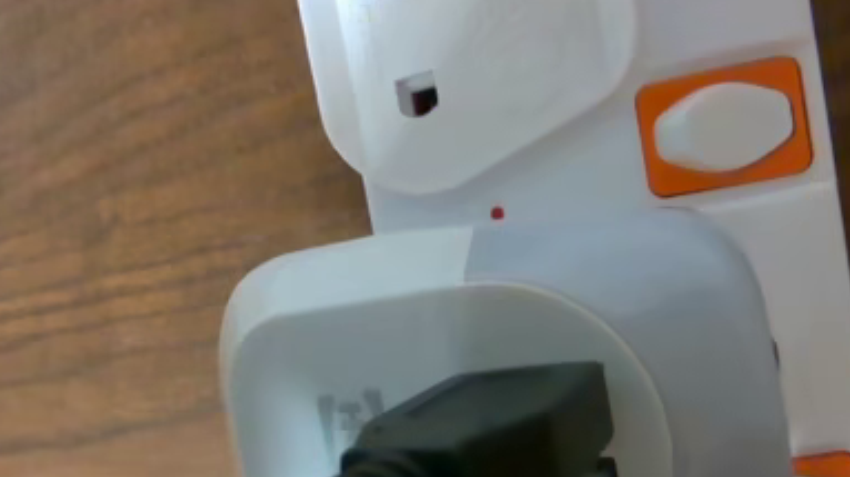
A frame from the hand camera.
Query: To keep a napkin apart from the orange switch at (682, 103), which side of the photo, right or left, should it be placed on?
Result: left
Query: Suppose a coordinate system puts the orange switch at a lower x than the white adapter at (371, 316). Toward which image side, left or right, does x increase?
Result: left
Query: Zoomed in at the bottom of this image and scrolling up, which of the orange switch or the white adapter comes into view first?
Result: the white adapter
